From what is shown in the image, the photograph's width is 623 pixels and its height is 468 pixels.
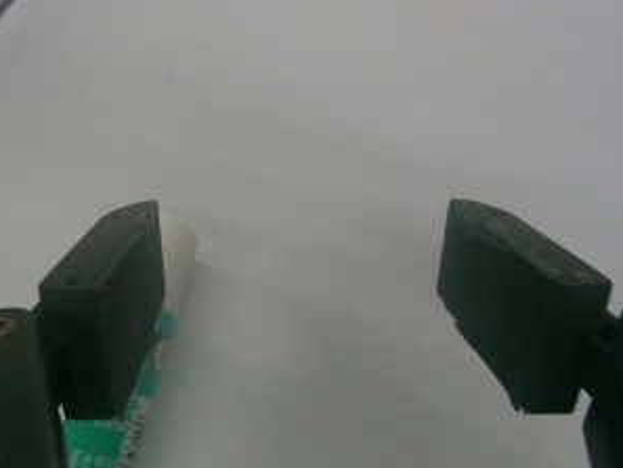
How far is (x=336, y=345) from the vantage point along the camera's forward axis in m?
0.138

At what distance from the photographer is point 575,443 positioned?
0.133 metres

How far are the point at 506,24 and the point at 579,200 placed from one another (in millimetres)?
93

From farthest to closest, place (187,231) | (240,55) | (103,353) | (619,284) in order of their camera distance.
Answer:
(240,55) → (619,284) → (187,231) → (103,353)

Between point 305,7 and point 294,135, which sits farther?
point 305,7

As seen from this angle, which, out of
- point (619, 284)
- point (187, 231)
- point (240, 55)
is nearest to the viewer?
point (187, 231)

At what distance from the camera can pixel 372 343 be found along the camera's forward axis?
0.139 meters

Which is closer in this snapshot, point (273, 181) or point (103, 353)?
point (103, 353)

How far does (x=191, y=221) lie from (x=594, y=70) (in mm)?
182

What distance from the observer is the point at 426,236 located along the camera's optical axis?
0.159 m

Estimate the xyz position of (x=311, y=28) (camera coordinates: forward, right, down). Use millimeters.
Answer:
(201, 0, -90)

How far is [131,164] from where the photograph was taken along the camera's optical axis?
0.520 ft

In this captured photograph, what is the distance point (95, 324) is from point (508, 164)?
0.158m

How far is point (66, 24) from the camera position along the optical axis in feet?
0.616

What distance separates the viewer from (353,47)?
198 millimetres

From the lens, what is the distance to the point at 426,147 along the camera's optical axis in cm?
17.7

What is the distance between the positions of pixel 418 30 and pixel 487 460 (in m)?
0.171

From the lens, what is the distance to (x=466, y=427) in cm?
13.1

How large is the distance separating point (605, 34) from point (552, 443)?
0.183 m

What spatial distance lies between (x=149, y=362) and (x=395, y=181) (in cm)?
10.4

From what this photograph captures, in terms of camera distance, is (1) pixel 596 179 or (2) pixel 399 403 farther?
(1) pixel 596 179

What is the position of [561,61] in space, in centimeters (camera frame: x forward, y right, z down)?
(20.6, 10.7, -7.4)

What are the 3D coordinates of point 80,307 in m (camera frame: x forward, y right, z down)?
(0.066, -0.035, 0.011)
